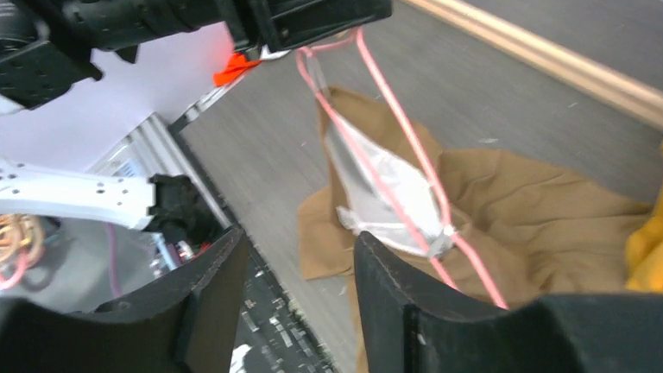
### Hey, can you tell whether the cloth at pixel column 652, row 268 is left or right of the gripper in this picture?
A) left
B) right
B

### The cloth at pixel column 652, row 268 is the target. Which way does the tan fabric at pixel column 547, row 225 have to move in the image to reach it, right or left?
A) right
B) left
A

